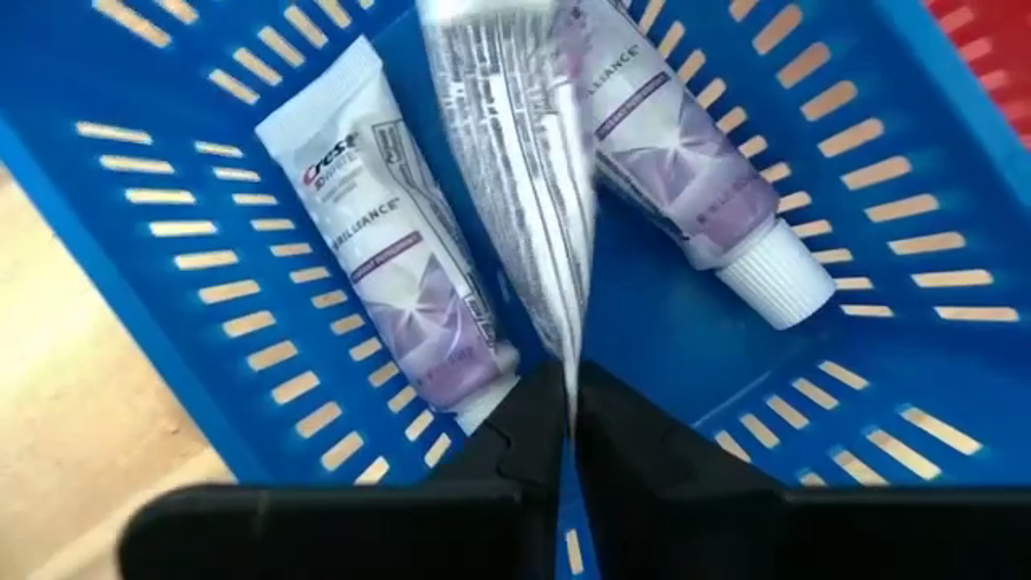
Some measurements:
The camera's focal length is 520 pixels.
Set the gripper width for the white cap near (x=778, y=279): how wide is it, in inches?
About 0.6 inches

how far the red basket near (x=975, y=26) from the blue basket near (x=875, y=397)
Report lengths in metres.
About 0.081 metres

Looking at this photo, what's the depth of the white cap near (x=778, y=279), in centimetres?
About 10.1 centimetres

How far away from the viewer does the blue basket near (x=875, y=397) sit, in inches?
About 3.8 inches

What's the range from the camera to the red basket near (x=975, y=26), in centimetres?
About 10.8 centimetres

